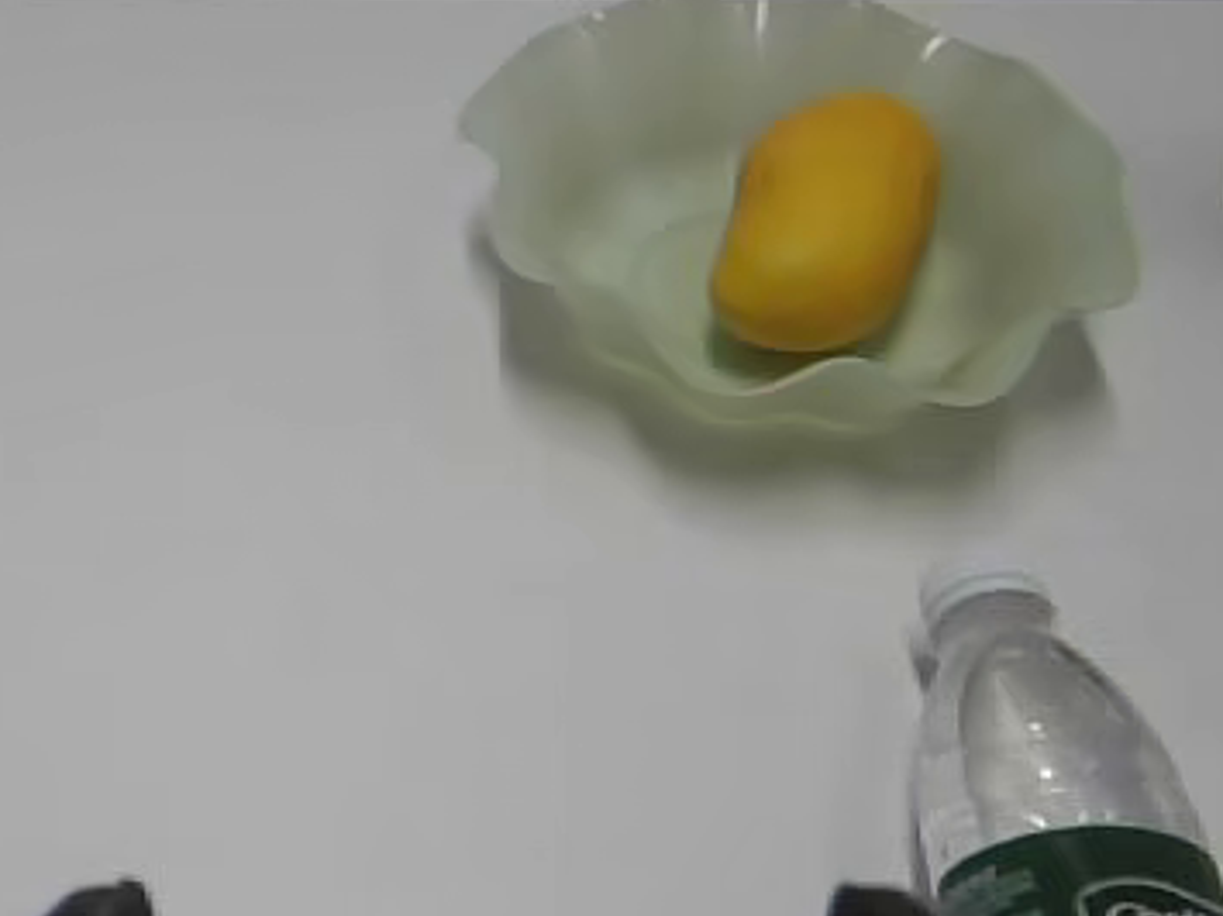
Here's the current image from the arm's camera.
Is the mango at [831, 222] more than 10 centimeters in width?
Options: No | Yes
No
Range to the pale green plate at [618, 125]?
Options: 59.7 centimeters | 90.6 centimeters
59.7 centimeters
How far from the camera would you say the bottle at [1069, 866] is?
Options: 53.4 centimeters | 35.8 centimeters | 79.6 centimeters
35.8 centimeters
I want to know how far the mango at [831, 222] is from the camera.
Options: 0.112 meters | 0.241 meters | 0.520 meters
0.520 meters
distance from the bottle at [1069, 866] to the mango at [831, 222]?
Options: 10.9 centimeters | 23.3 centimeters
23.3 centimeters
